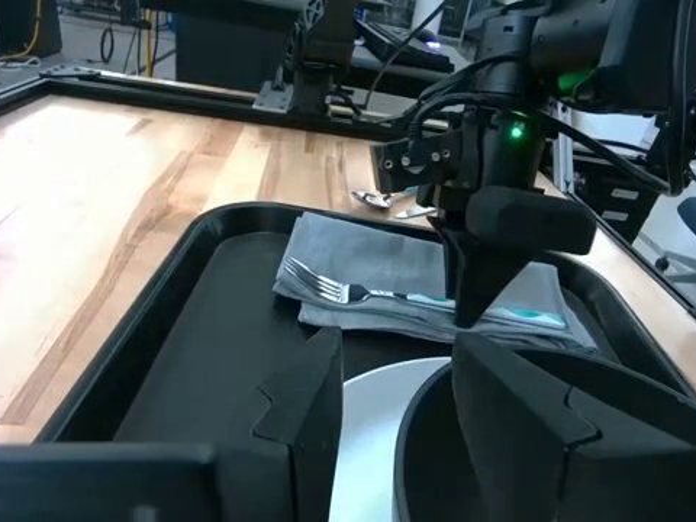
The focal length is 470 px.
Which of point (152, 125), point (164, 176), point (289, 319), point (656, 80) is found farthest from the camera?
point (152, 125)

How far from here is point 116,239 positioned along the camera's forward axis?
38.0 cm

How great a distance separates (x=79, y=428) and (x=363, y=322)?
0.178 meters

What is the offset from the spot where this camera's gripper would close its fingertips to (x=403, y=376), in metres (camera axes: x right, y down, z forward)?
(0.019, 0.044, 0.150)

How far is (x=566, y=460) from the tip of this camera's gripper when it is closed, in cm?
5.4

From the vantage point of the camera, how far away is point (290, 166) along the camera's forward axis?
0.574 meters

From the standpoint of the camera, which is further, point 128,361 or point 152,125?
point 152,125

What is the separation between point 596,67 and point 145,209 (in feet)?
1.210

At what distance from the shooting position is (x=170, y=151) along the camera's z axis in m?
0.549

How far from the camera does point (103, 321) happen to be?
0.301 meters

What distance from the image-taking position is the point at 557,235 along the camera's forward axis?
0.258m

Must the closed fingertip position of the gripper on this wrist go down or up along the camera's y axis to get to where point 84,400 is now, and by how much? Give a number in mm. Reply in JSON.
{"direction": "down", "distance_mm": 49}

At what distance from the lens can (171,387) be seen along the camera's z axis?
26.7 centimetres

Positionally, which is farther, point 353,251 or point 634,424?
point 353,251

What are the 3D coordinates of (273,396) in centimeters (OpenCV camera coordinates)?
(-1.1, 2.1, 7.2)

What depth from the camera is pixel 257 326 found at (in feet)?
1.047

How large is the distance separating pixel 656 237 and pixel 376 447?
7.974 ft

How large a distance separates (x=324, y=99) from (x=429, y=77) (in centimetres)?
32.4

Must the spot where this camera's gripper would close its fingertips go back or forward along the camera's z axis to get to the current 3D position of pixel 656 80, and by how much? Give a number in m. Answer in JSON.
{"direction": "forward", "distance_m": 0.122}

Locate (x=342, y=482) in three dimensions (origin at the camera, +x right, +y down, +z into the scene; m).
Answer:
(-0.002, 0.105, 0.222)

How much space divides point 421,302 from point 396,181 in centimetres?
9.8

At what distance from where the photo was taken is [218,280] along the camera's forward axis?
1.169 feet

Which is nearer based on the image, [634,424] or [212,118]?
[634,424]

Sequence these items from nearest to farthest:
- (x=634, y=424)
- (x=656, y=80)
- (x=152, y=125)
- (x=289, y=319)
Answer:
1. (x=634, y=424)
2. (x=656, y=80)
3. (x=289, y=319)
4. (x=152, y=125)

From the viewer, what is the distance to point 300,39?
0.648 metres

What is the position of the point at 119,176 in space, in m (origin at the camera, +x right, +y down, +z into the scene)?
(-0.231, -0.086, 0.477)

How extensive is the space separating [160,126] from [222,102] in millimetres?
119
